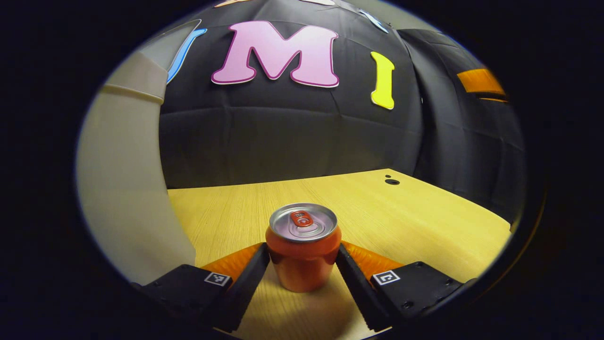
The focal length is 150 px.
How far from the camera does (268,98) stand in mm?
351

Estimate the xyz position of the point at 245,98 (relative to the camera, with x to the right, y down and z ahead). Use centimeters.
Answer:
(-15.0, -22.9, 33.1)

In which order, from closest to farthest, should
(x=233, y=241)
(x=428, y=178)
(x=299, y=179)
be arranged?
(x=233, y=241), (x=299, y=179), (x=428, y=178)

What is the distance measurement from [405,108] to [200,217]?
861 mm

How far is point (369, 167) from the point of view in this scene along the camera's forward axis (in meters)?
0.595

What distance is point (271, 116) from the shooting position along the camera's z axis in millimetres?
381

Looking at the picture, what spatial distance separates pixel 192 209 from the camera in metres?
0.304

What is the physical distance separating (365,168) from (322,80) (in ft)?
1.387

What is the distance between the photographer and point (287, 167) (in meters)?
0.482

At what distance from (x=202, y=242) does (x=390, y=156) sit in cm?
73.8

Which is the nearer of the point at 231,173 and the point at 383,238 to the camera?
the point at 383,238

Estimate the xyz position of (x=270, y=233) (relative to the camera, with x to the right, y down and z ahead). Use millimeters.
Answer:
(-26, 55, 115)

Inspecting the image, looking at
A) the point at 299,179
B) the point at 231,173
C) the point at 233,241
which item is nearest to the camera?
the point at 233,241

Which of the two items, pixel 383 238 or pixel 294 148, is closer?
pixel 383 238

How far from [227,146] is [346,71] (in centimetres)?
45.8

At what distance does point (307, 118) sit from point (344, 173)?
0.280 m

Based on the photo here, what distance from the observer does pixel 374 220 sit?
28.7 cm

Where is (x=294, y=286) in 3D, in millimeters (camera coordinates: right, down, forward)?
(-8, 137, 121)

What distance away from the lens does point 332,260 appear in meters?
0.116

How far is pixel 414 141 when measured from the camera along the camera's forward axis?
1.968 feet

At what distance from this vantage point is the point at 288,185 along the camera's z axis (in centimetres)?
47.3

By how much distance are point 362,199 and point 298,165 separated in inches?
9.25
